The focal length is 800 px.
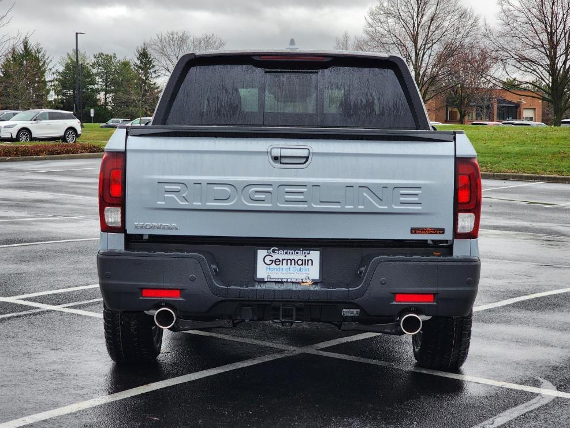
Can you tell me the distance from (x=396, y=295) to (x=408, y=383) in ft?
2.93

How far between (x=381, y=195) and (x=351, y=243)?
33cm

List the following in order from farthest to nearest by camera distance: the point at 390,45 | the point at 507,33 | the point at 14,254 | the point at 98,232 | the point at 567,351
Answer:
the point at 390,45
the point at 507,33
the point at 98,232
the point at 14,254
the point at 567,351

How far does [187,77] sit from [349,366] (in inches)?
89.1

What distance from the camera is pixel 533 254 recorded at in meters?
10.9

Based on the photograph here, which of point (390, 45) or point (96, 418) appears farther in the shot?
point (390, 45)

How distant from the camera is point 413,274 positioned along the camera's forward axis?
14.7 ft

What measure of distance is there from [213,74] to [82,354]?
221 centimetres

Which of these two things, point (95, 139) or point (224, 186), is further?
point (95, 139)

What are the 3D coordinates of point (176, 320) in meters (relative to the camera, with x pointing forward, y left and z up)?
(4.73, 0.64, -0.63)

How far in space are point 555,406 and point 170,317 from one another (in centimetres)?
231

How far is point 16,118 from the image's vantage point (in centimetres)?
3948

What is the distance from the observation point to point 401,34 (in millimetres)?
67507

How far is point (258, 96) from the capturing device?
544cm

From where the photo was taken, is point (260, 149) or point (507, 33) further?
point (507, 33)

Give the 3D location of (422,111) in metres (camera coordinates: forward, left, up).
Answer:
(5.34, -0.92, 0.68)

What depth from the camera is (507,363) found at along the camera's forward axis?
564 cm

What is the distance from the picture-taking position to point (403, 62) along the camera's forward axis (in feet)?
17.8

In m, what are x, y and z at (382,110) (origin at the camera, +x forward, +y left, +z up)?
(5.38, -0.65, 0.70)

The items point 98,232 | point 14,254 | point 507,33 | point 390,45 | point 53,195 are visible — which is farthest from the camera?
point 390,45

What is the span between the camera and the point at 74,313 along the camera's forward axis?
23.1ft

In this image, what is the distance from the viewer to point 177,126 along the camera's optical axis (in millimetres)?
4516

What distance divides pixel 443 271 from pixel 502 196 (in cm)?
1651
